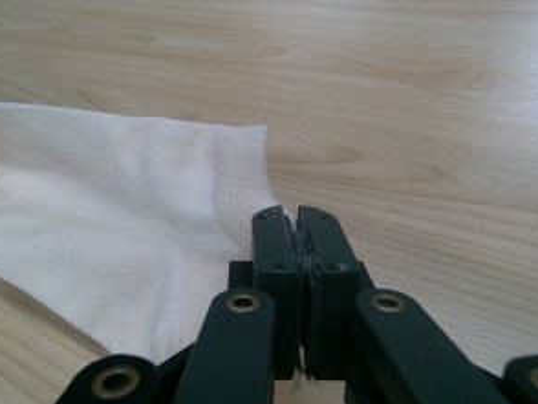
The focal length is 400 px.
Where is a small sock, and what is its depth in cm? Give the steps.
Position in the image: (96, 205)
Endpoints: (78, 326), (98, 113)
Span in the image = √((98 - 78)² + (326 - 113)²) = 214 px
Physical span ≈ 8.4 cm
Distance from the camera = focal length × physical span / span in the image = 400 × 8.4 / 214 = 15.7 cm
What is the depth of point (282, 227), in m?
0.096
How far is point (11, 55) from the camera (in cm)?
30.6
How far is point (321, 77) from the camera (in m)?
0.206
